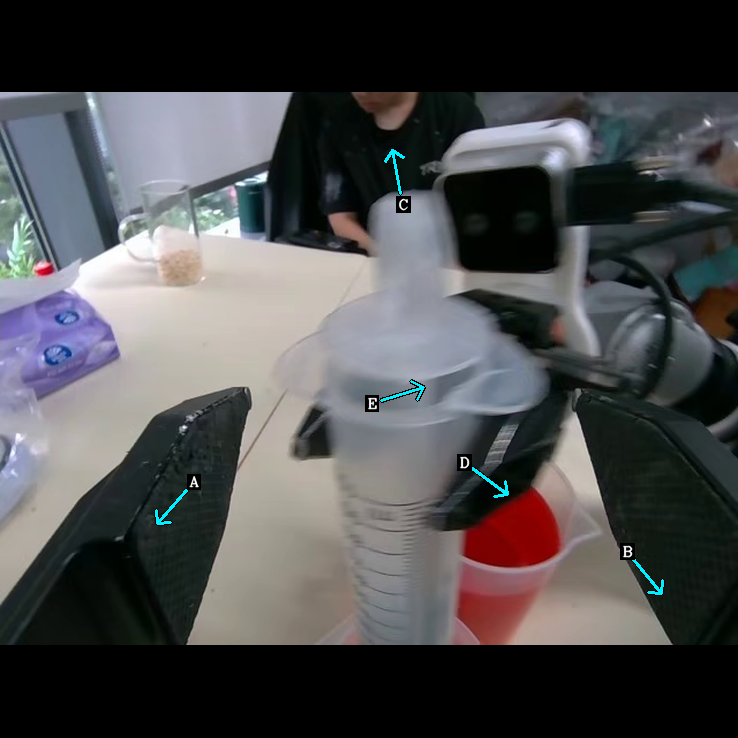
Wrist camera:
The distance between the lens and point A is 6 cm.
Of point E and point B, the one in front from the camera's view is point B.
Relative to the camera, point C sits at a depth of 103 cm.
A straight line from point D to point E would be 4 cm long.
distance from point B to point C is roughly 110 cm
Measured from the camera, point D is 11 cm away.
